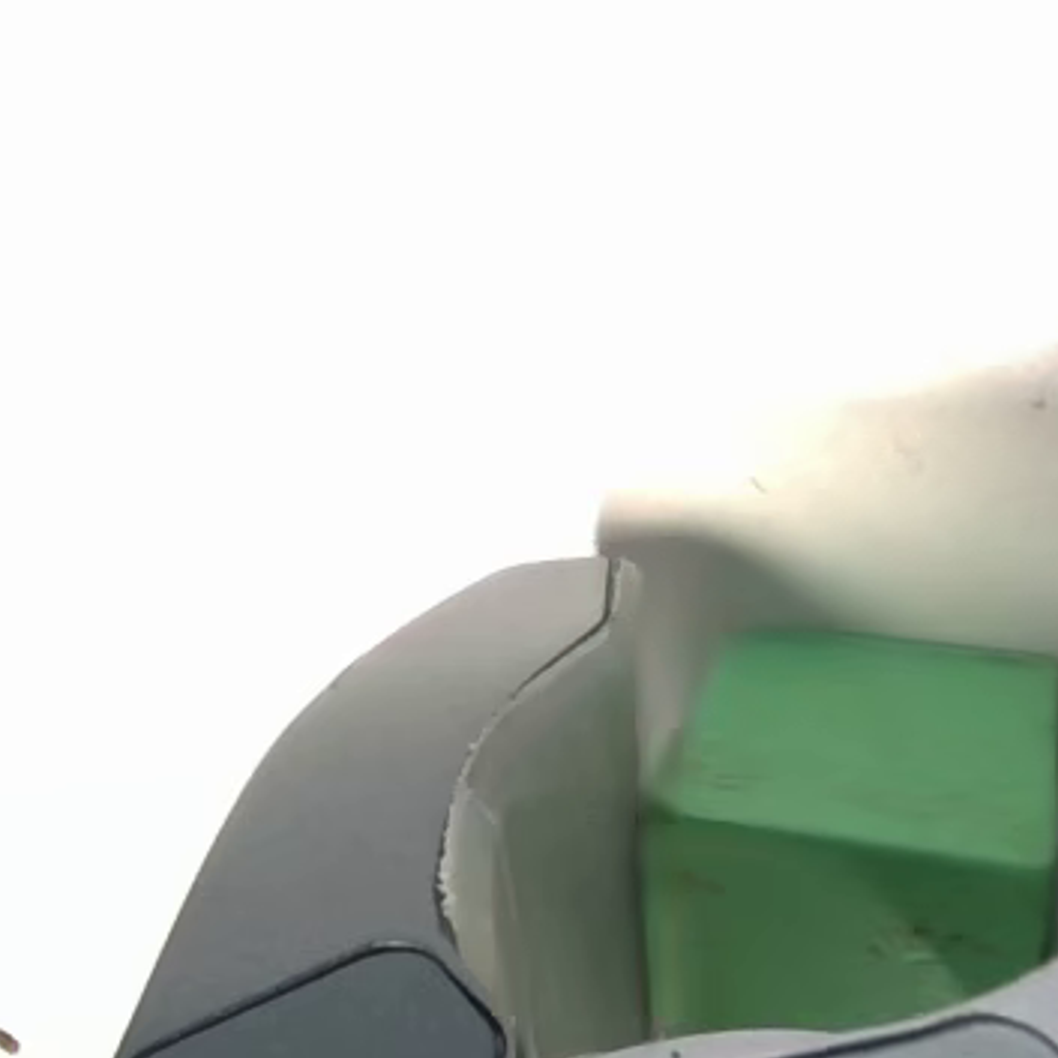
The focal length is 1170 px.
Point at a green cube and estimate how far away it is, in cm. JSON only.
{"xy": [852, 807], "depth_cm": 11.5}
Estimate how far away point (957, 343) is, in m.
0.124
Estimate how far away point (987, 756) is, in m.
0.120
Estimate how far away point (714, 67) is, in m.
0.117
